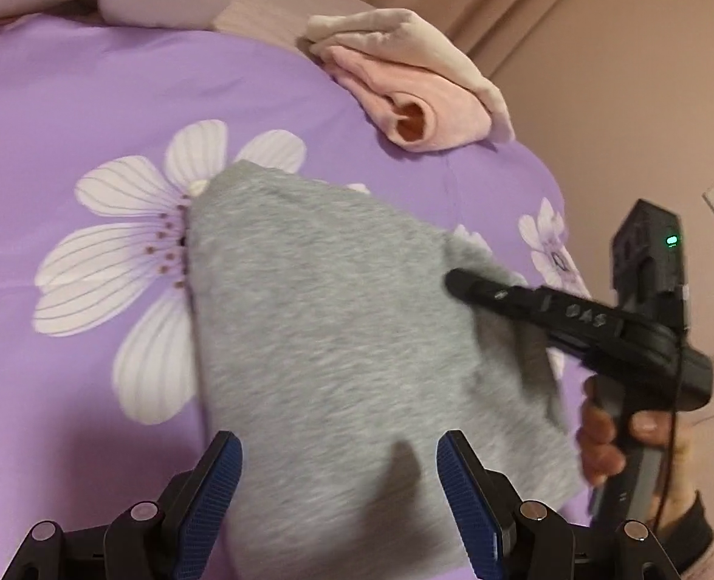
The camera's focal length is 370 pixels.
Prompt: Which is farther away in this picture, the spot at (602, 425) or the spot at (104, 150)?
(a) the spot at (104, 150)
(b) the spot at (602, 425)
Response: (a)

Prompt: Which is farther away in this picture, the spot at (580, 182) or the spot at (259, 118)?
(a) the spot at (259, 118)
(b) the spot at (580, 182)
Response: (b)

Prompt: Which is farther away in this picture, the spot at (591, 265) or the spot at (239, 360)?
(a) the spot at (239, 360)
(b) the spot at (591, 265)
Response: (b)

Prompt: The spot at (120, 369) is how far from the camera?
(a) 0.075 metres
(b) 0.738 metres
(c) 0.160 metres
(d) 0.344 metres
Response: (c)

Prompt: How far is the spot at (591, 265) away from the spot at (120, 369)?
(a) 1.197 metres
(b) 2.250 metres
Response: (a)

